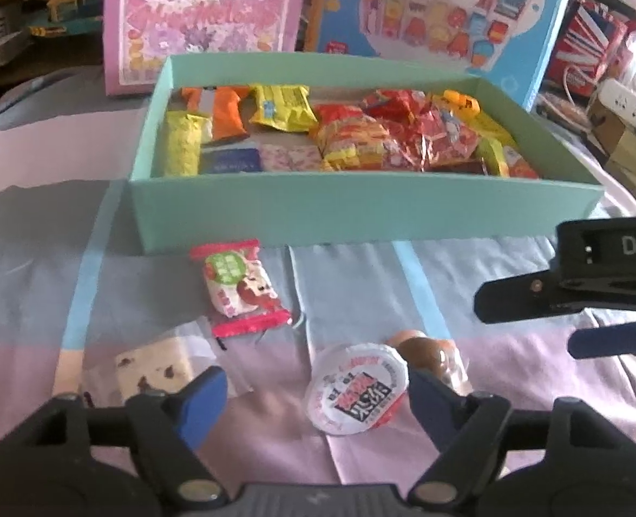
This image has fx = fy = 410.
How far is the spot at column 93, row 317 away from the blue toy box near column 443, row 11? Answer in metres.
~0.54 meters
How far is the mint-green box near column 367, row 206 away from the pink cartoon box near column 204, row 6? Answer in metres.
~0.30 meters
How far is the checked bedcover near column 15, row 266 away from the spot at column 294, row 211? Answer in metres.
~0.20 meters
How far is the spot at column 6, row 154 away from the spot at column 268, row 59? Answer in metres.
~0.30 meters
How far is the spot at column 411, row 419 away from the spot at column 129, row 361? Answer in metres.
~0.14 meters
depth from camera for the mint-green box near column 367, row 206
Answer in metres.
~0.26 meters
